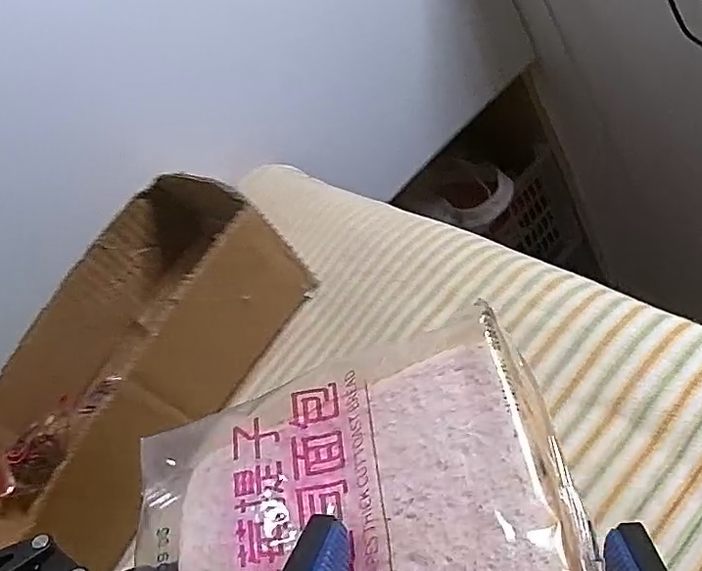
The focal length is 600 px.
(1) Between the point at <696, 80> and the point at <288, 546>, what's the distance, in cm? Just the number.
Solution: 51.6
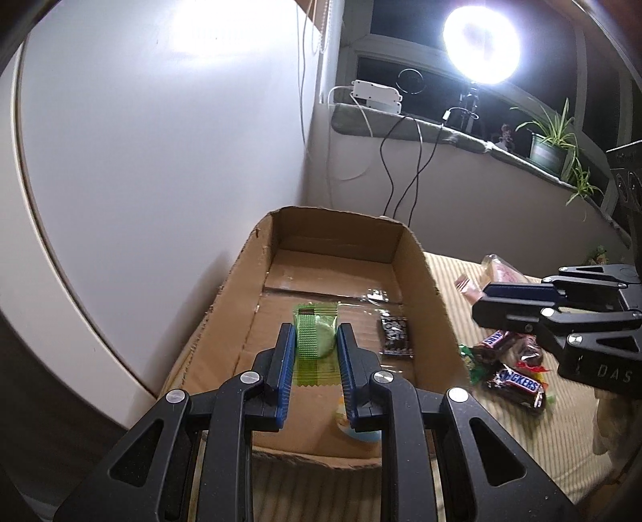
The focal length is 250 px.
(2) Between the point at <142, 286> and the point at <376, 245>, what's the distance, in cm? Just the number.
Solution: 26.1
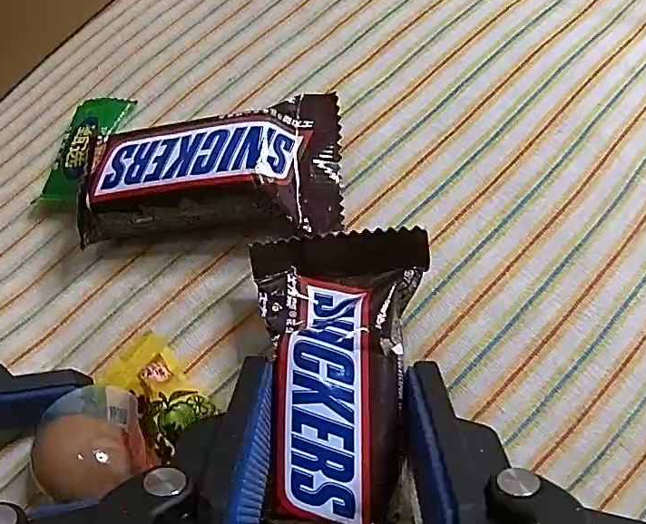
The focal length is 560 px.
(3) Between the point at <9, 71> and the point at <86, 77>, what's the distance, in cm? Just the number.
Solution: 3.6
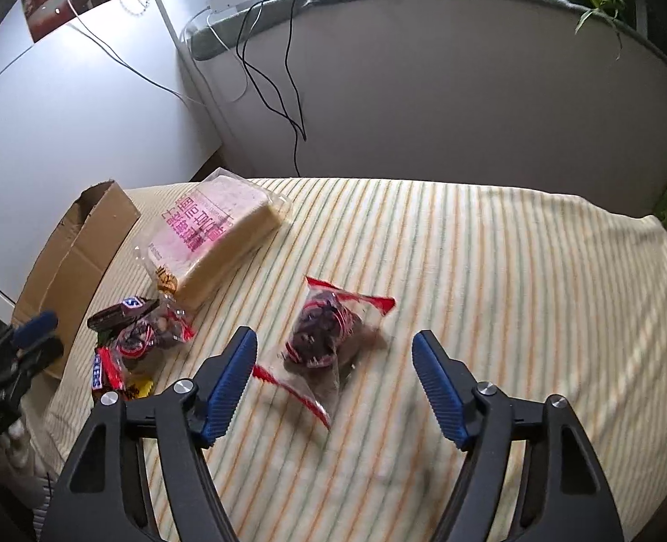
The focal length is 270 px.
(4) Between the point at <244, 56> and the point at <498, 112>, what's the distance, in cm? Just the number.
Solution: 50.2
